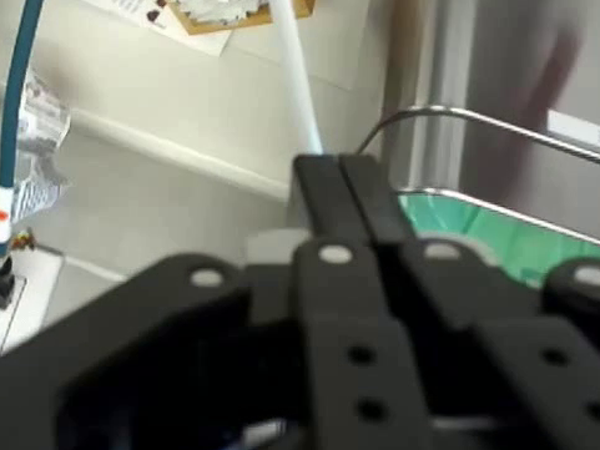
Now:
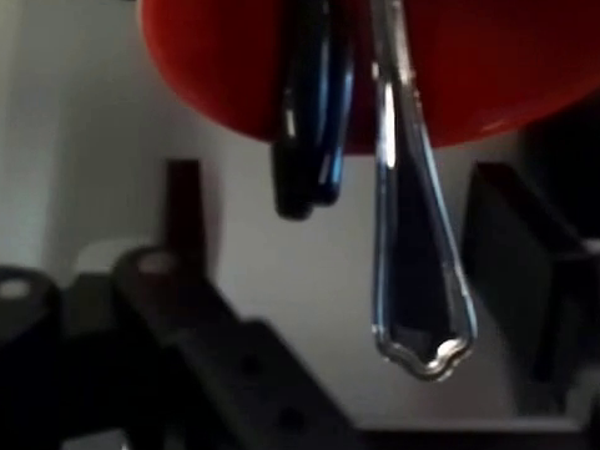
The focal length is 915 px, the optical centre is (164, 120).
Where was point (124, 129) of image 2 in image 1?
out of view
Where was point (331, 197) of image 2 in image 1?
out of view
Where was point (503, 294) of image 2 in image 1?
on the gripper
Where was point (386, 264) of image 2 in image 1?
out of view
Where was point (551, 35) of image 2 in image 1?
out of view
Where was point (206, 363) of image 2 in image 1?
on the gripper
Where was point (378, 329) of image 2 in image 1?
out of view
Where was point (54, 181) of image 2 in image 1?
out of view
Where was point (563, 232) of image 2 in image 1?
on the gripper
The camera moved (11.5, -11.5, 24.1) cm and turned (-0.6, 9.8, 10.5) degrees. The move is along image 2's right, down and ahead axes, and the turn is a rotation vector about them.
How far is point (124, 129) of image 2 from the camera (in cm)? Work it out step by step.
Match in image 1: out of view, so can't triangulate
Depth by eye ≈ 28.7 cm
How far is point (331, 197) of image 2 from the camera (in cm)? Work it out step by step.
Match in image 1: out of view, so can't triangulate
Depth by eye ≈ 17.7 cm
